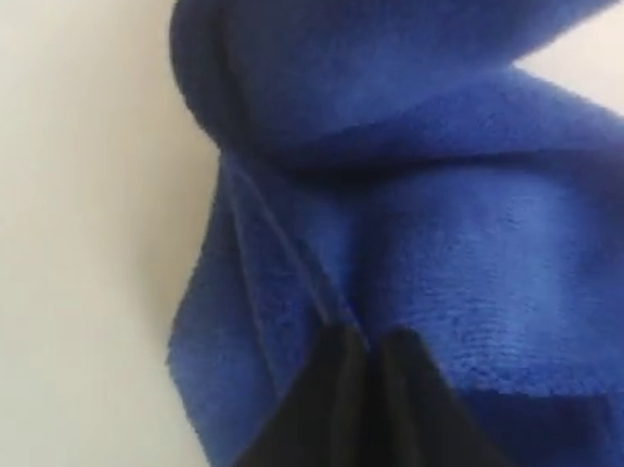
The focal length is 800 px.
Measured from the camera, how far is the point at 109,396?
204 millimetres

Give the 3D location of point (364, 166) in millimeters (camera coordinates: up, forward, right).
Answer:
(16, 195, 13)

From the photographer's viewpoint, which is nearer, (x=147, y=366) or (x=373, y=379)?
(x=373, y=379)

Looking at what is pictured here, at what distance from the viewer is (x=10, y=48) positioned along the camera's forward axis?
216mm

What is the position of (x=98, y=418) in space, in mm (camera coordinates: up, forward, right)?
(-45, 203, -51)

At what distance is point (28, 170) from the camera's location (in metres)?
0.211

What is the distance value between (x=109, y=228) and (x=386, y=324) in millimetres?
77

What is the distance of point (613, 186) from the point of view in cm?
20.0

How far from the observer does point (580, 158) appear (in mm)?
199

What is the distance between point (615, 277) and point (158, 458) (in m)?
0.120

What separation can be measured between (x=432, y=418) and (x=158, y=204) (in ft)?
0.438

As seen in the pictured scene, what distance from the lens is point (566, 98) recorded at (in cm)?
20.1

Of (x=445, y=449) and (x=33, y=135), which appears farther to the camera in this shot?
(x=33, y=135)

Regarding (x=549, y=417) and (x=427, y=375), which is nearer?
(x=427, y=375)

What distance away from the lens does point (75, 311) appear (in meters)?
0.207

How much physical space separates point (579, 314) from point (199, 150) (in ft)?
0.343

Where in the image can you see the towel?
[499,196]

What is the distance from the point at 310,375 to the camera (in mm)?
101
